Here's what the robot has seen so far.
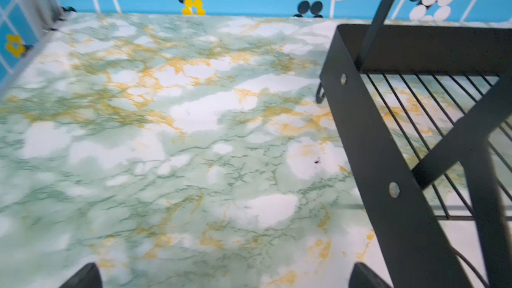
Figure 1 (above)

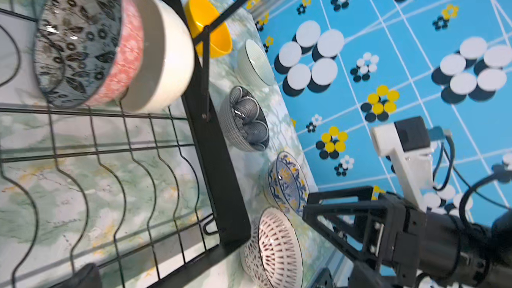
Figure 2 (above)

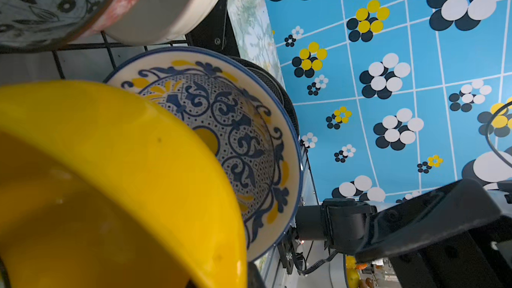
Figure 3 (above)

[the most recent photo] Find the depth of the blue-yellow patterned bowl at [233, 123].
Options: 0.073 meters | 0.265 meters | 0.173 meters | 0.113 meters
0.173 meters
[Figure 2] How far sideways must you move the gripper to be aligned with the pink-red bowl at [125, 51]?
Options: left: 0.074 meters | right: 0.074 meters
left: 0.074 meters
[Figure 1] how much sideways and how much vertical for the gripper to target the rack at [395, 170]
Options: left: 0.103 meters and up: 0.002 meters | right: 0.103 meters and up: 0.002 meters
right: 0.103 meters and up: 0.002 meters
